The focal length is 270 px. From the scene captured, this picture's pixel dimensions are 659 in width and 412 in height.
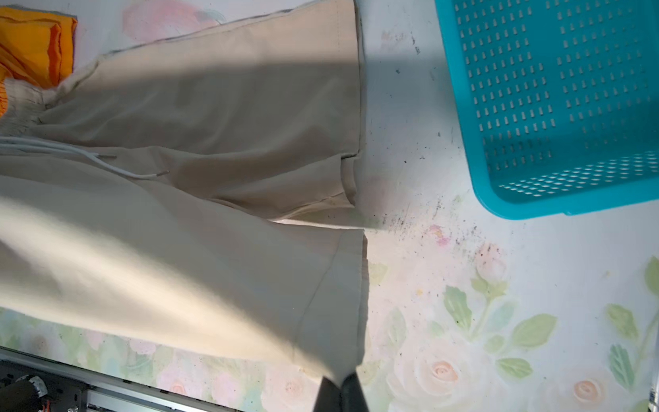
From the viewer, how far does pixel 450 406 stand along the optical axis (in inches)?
12.26

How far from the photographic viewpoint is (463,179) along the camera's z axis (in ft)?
1.063

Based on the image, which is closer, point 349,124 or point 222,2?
point 349,124

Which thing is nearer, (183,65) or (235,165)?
(235,165)

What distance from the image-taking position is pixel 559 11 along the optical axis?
310 millimetres

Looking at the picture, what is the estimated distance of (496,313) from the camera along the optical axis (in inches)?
12.11

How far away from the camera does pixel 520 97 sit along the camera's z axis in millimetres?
313

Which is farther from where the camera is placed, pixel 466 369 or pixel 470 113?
pixel 466 369

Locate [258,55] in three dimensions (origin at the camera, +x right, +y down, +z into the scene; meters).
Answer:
(-0.097, -0.195, 0.391)

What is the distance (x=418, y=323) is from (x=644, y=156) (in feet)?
0.929

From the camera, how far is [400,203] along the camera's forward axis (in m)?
0.339

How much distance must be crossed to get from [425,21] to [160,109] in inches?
15.15

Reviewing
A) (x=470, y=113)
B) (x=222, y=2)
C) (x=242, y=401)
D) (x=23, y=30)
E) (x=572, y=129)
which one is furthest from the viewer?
(x=23, y=30)

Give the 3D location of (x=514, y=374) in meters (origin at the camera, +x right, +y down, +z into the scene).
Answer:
(0.218, 0.185, 0.299)

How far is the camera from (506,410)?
298mm

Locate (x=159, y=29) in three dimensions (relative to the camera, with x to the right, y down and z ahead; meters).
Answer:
(-0.256, -0.248, 0.429)

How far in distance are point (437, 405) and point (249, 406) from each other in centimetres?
25.6

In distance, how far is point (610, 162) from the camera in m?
0.276

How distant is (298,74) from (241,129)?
10.4 cm

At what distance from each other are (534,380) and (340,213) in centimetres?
29.2

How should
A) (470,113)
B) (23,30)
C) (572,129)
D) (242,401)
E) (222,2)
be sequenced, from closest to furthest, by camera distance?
(470,113) → (572,129) → (242,401) → (222,2) → (23,30)

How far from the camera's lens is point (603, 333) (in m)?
0.283

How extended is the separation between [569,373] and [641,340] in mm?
80
